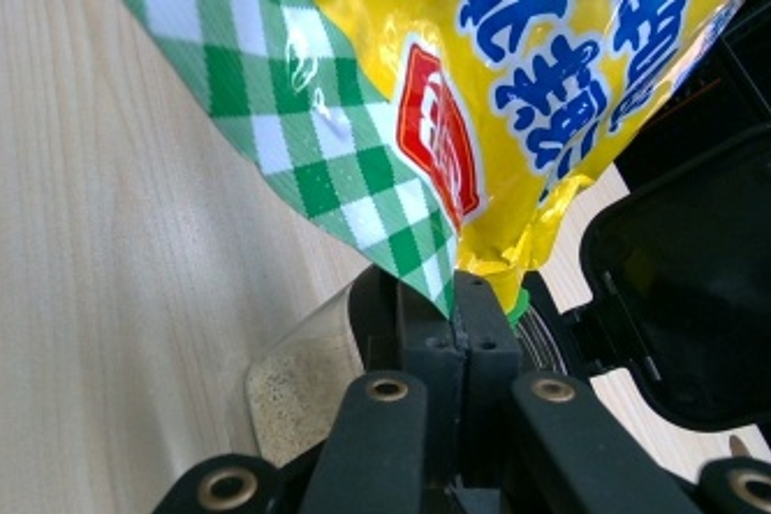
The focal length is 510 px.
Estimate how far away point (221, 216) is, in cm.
19.7
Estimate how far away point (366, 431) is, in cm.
6.3
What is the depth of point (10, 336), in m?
0.136
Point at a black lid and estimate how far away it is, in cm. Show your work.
Pixel: (735, 255)
Endpoints: (705, 155), (769, 416)
Size in pixels = sqrt((769 - 705)**2 + (416 - 155)**2) = 269 px
Physical size ~ 7.5 cm
Depth = focal length * physical size / size in pixels = 510 * 7.5 / 269 = 14.2 cm
